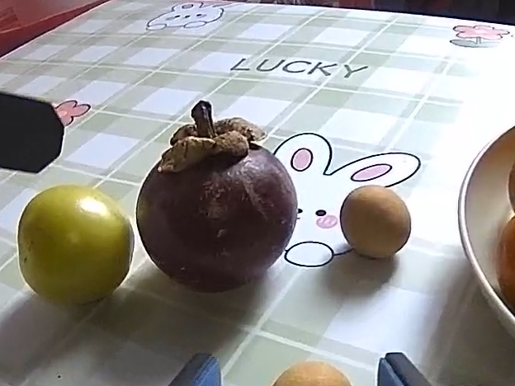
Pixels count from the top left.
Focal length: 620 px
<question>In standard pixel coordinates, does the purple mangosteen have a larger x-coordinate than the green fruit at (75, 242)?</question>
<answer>yes</answer>
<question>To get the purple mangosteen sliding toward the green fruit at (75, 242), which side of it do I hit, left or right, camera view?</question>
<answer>right</answer>
